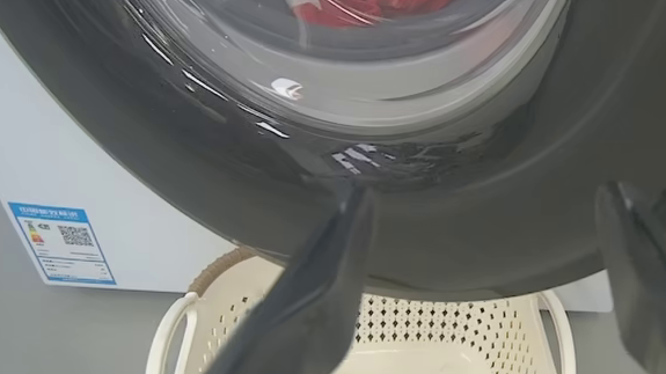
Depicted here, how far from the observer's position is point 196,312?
1.568 ft

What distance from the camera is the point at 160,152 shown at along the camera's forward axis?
406 millimetres

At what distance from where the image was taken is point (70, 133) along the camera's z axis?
498 millimetres

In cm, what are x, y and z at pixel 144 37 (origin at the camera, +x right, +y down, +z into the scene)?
(-11.7, -9.5, 39.0)

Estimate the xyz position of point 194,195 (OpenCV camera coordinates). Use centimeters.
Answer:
(-8.7, 0.4, 40.8)

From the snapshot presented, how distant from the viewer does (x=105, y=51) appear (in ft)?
1.288

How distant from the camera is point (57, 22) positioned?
0.384m

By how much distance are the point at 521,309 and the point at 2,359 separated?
0.468m

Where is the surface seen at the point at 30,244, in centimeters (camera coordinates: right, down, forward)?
(-26.8, 4.9, 60.7)

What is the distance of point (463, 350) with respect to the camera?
22.33 inches

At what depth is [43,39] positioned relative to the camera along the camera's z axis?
39.1 cm

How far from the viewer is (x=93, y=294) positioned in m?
0.660

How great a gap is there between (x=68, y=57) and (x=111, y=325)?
318 millimetres

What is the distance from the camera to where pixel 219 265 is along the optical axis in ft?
1.660
